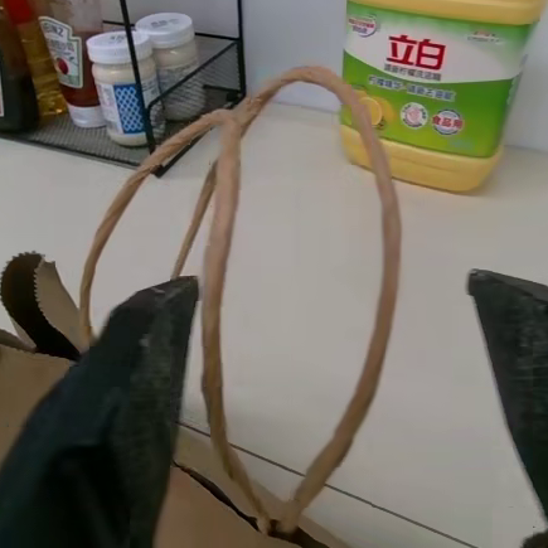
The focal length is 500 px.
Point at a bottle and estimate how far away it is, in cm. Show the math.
Pixel: (444, 15)
Endpoints: (344, 58), (522, 68)
Size in pixels = √((522 − 344)² + (68 − 58)²) = 178 px
Physical size ≈ 14.9 cm
Depth = focal length × physical size / size in pixels = 500 × 14.9 / 178 = 41.9 cm
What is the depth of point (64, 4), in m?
0.479
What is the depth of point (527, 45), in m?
0.390
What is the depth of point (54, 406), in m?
0.063
